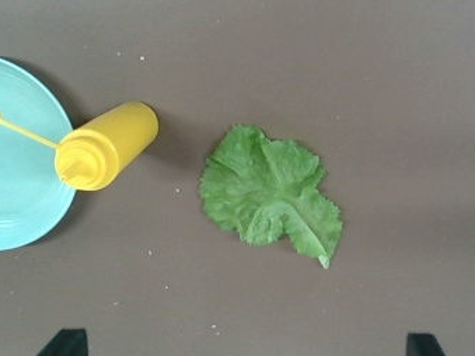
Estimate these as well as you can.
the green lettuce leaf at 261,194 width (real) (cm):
15
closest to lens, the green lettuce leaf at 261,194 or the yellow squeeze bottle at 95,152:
yellow squeeze bottle
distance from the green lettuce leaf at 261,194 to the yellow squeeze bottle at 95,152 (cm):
19
